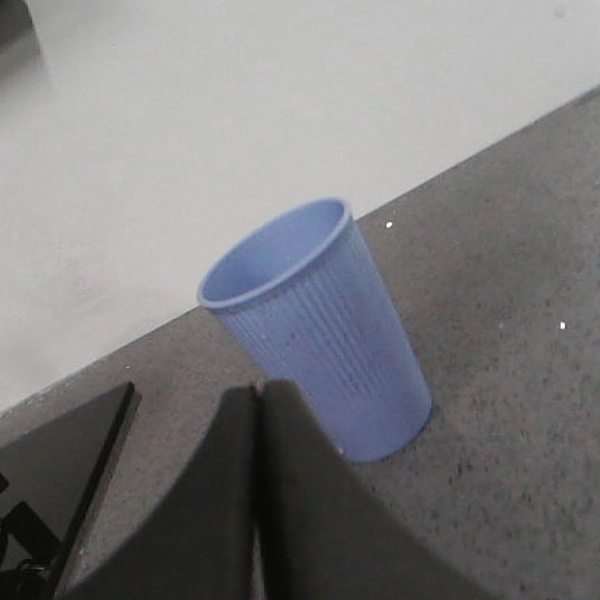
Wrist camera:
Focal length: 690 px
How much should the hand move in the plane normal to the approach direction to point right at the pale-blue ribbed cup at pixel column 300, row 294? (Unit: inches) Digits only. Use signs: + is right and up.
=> [0.7, -1.7]
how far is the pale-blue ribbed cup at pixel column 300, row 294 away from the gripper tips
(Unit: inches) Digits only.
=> 6.4
